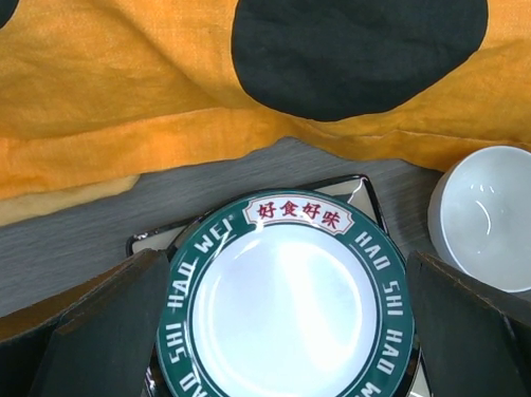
closest to fingertips? the large orange cartoon pillow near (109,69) / the white bowl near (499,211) The large orange cartoon pillow.
